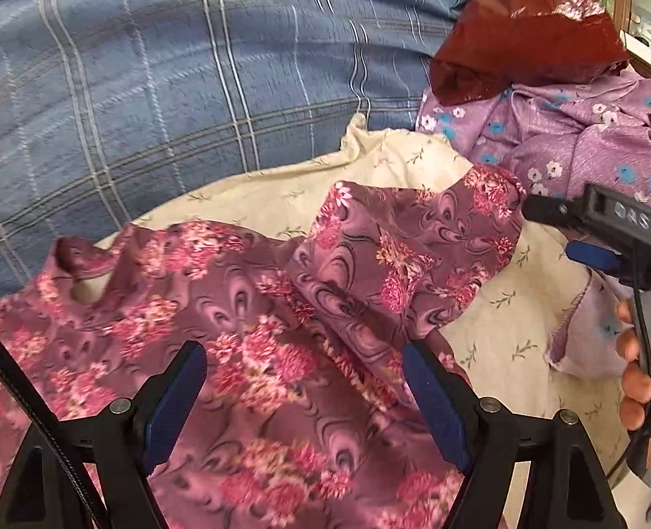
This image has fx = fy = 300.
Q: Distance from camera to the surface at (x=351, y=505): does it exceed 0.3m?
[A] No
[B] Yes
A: [A]
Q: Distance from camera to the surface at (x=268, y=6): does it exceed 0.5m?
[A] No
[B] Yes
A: [A]
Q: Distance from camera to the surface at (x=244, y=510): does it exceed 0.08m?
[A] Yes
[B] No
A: [A]
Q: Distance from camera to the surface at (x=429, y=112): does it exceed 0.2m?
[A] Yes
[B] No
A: [A]
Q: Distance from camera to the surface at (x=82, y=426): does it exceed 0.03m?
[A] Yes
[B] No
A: [A]
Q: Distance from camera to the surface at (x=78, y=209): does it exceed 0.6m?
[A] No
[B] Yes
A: [A]
